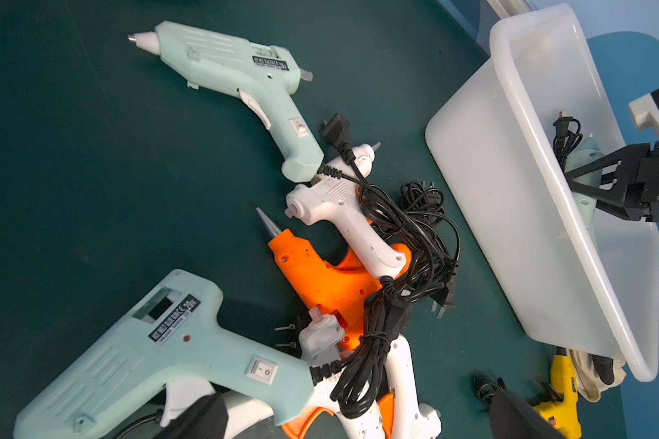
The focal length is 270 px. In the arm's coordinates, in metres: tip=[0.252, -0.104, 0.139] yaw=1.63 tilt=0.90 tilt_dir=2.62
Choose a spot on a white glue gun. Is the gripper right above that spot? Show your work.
White glue gun: at (326, 201)
Spot straight below the gripper: (286, 365)
Offset right in the picture: about 0.032 m
Offset up in the picture: about 0.105 m
Picture right, in the arm's axes = (cos(yaw), sin(yaw)) = (cos(1.63), sin(1.63)) = (-0.059, 0.998)
Picture up, in the arm's axes = (-sin(yaw), cos(yaw)) = (-0.998, -0.059)
Move = offset right * picture right + offset up * picture up = 0.032 * (-0.059, 0.998) + 0.105 * (-0.998, -0.059) = (-0.107, 0.026) m
Goal = tip + move = (0.252, -0.104) + (-0.107, 0.026) = (0.145, -0.078) m
Distance to move = sqrt((-0.107)^2 + 0.026^2) = 0.110 m
Lined up (within 0.02 m)? 0.110 >= 0.02, so no
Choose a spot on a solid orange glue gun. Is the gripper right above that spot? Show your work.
Solid orange glue gun: at (334, 289)
Spot straight below the gripper: (286, 365)
Offset right in the picture: about 0.043 m
Offset up in the picture: about 0.043 m
Picture right, in the arm's axes = (cos(yaw), sin(yaw)) = (cos(1.63), sin(1.63)) = (-0.059, 0.998)
Picture up, in the arm's axes = (-sin(yaw), cos(yaw)) = (-0.998, -0.059)
Move = offset right * picture right + offset up * picture up = 0.043 * (-0.059, 0.998) + 0.043 * (-0.998, -0.059) = (-0.045, 0.040) m
Goal = tip + move = (0.252, -0.104) + (-0.045, 0.040) = (0.207, -0.064) m
Distance to move = sqrt((-0.045)^2 + 0.040^2) = 0.060 m
Lined up (within 0.02 m)? 0.060 >= 0.02, so no
